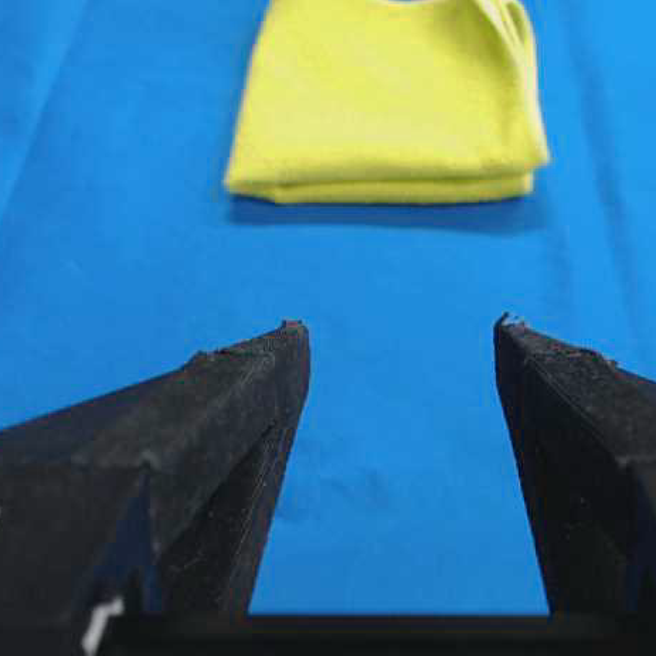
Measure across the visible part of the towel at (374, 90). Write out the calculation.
Physical size ≈ 14.4 cm
Edge pixels: (244, 90), (537, 90)
Size in pixels = 537 − 244 = 293 px
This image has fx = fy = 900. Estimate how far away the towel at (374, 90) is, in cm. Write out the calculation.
Distance = focal length × physical size ÷ size in pixels = 900 × 14.4 ÷ 293 = 44.2 cm
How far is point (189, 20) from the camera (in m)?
0.52
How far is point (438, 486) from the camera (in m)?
0.33
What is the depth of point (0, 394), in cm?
35.0
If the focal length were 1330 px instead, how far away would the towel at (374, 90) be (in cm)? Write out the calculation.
Distance = focal length × physical size ÷ size in pixels = 1330 × 14.4 ÷ 293 = 65.4 cm
